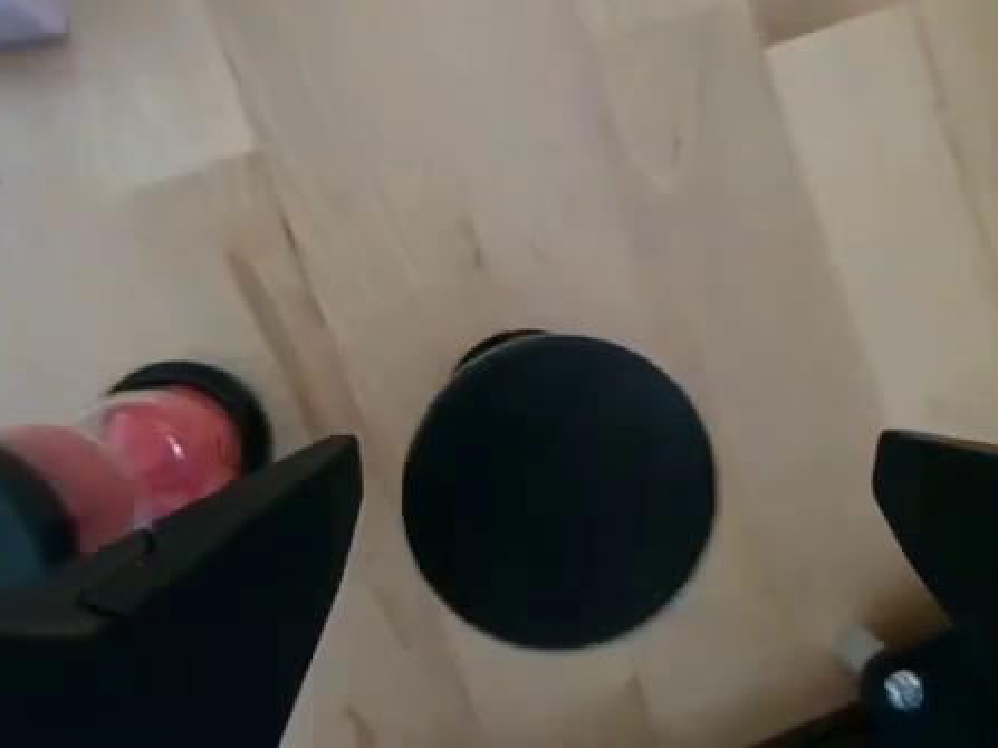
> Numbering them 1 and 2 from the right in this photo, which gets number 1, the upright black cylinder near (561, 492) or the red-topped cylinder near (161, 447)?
The upright black cylinder
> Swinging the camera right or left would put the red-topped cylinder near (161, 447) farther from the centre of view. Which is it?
Right
